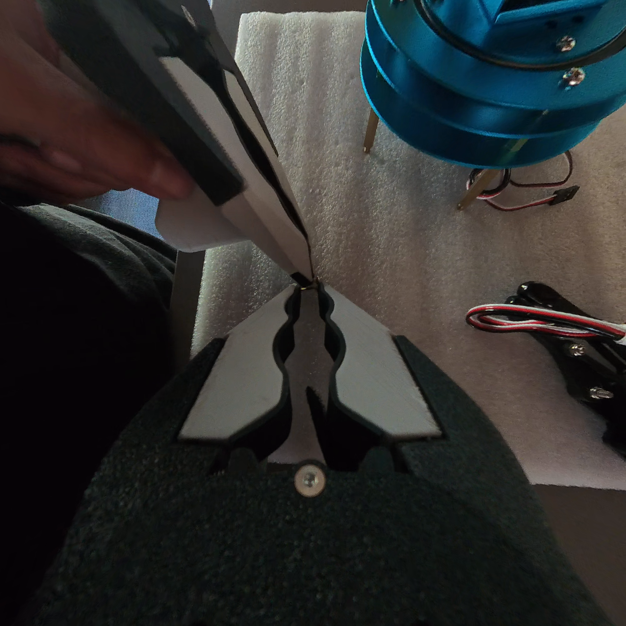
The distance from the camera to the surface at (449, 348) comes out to 0.145 metres.
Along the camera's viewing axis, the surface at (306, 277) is 0.143 metres out.
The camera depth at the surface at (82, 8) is 0.061 metres.
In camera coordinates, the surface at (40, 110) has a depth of 0.082 metres.
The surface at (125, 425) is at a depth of 0.132 metres.
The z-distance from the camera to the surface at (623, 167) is 0.163 metres.
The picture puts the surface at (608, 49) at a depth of 0.095 metres.
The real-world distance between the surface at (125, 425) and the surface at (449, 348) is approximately 0.174 metres.
